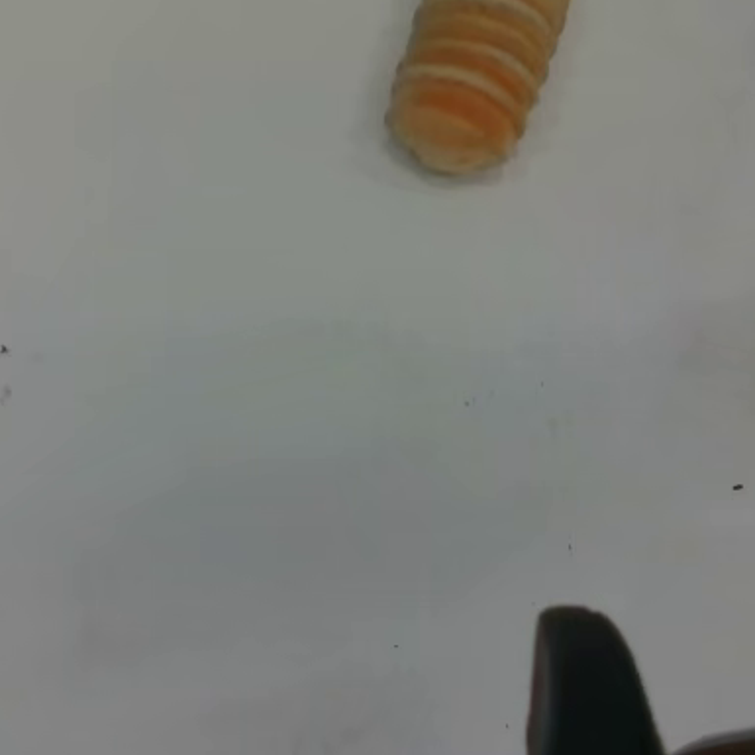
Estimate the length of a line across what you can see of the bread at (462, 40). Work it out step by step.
Physical span ~ 6.1 cm
Edge pixels: (414, 24), (546, 68)
Span in pixels = sqrt((546 - 414)**2 + (68 - 24)**2) = 139 px
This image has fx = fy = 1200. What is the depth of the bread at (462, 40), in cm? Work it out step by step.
Distance from the camera = focal length * physical span / span in pixels = 1200 * 6.1 / 139 = 52.7 cm
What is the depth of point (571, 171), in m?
0.54
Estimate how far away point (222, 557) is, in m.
0.46
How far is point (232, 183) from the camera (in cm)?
54.0
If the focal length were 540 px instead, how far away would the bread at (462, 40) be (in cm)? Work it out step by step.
Distance from the camera = focal length * physical span / span in pixels = 540 * 6.1 / 139 = 23.7 cm
